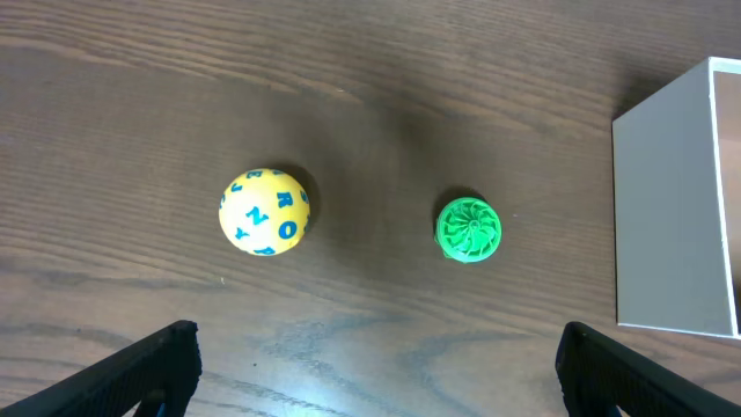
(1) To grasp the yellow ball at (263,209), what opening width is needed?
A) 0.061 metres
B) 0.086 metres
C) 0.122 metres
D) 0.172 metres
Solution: A
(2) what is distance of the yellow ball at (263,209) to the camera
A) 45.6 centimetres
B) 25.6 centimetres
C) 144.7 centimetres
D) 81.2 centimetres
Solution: B
